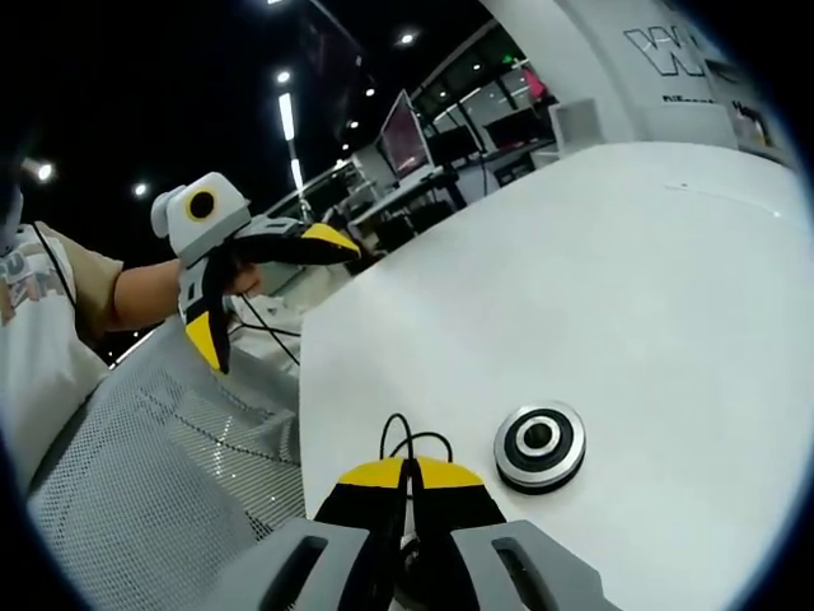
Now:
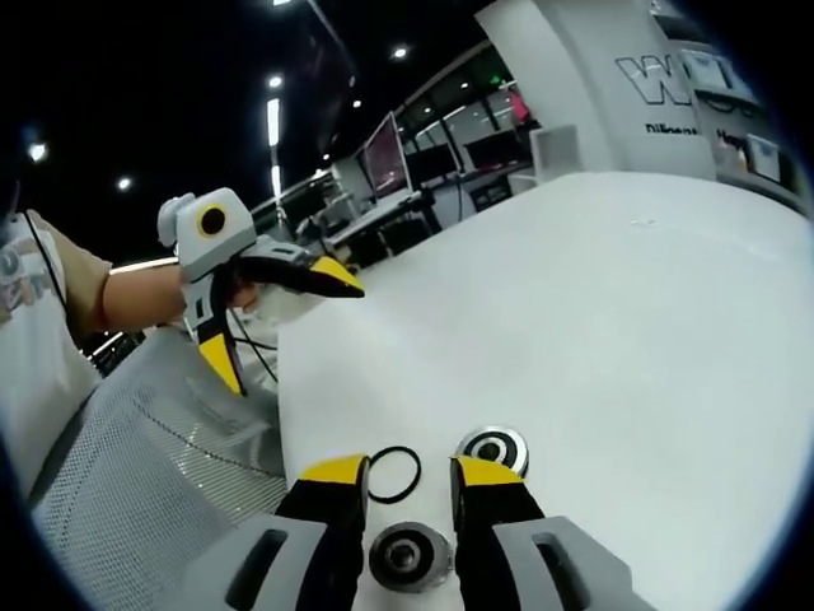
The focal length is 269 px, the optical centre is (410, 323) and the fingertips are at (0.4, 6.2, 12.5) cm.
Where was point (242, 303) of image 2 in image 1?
[244, 287]
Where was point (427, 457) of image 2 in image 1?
[459, 444]
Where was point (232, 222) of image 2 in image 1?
[222, 204]
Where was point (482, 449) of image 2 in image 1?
[530, 432]
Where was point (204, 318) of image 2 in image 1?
[193, 300]
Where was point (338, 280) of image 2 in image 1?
[330, 243]
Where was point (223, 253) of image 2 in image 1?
[216, 236]
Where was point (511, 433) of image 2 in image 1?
[566, 411]
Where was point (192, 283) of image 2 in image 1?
[188, 269]
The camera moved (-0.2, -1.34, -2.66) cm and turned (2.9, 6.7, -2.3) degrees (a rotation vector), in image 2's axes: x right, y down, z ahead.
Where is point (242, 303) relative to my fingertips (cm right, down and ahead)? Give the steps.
Same point in image 1: (244, 287)
Lens distortion: too large to triangulate
Estimated depth: about 24.3 cm
Right of the camera: about -17.7 cm
Down from the camera: about -2.1 cm
From the fingertips = (right, down, depth) - fingertips = (-17.7, -2.1, 24.3) - (0.4, 6.2, 12.5) = (-18.1, -8.3, 11.8) cm
Between the fingers? no
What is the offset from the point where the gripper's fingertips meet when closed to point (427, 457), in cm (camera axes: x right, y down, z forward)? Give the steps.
Same point in image 1: (459, 444)
Lens distortion: small
Without the rotation = (459, 444) rotated by (-2.9, -6.7, 2.3) degrees = (423, 460)
Shift in x = 423 - 427 = -4 px, too small to triangulate
Estimated depth: about 16.7 cm
Right of the camera: about 1.2 cm
Down from the camera: about 9.2 cm
From the fingertips = (right, down, depth) - fingertips = (1.2, 9.2, 16.7) - (0.4, 6.2, 12.5) = (0.8, 3.0, 4.2) cm
Between the fingers? no
